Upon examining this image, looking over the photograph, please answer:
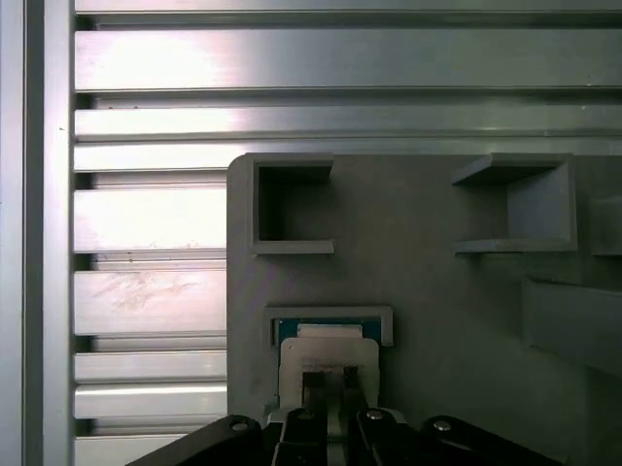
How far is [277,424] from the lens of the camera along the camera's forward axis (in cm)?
11.0

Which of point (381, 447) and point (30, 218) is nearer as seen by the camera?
point (381, 447)

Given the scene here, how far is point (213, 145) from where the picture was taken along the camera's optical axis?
191 mm

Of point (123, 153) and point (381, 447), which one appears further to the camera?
point (123, 153)

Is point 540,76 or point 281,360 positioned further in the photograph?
point 540,76

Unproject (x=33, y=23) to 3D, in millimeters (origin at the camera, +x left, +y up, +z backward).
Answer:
(138, 107, -192)

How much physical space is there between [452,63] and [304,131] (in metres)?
0.083

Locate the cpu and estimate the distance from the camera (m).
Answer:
[329, 350], 0.163 m

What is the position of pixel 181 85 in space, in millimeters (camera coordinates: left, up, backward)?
(64, 75, -191)

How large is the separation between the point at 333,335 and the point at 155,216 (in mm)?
103

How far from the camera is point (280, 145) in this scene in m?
0.192

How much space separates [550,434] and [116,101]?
0.880 feet

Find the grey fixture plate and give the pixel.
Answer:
[428,291]

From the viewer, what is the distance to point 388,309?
17.2 centimetres

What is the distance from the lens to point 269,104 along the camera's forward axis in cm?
19.3

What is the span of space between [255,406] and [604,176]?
203mm

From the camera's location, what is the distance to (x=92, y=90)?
190mm

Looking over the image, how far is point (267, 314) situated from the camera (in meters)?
0.171

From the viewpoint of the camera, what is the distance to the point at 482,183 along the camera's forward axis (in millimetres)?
181
